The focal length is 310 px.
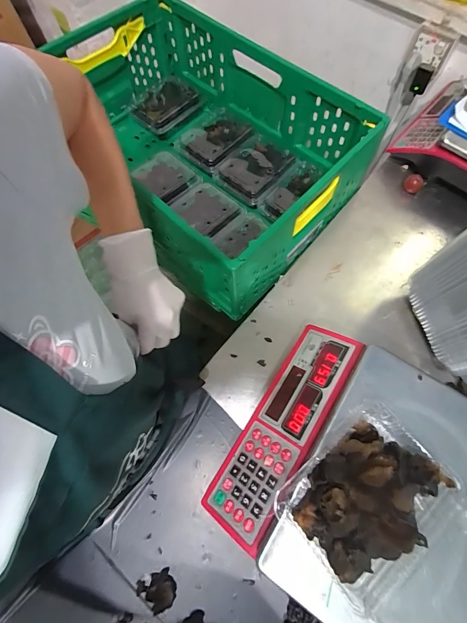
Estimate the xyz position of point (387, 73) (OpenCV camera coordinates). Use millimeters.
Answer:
(402, -620, 768)

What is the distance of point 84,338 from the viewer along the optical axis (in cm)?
23.4

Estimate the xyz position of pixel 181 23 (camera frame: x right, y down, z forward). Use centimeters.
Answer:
(-11.2, -63.1, 65.9)

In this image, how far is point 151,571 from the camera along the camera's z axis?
0.43 m

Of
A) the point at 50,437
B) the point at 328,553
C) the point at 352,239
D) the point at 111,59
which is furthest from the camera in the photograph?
the point at 111,59

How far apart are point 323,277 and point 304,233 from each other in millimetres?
88

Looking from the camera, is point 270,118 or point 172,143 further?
point 172,143

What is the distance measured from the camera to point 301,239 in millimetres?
560

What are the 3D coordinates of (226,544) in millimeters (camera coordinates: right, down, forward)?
(-7, 307, 437)

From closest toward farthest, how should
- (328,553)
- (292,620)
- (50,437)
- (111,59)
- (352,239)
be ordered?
(50,437) → (328,553) → (292,620) → (352,239) → (111,59)

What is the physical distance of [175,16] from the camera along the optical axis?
653mm

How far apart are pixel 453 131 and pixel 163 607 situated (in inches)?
33.82

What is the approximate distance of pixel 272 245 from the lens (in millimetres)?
454

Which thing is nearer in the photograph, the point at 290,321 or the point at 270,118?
the point at 290,321

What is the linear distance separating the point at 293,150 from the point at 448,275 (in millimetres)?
436

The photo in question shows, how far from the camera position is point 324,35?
0.80 m

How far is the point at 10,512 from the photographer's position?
0.21 metres

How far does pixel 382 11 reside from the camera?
26.67 inches

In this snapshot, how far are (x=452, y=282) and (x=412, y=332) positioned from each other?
0.13 m

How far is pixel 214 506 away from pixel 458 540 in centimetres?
27.7

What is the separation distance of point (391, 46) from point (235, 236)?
638 mm

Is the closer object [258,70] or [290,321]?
[290,321]

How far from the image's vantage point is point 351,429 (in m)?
0.38
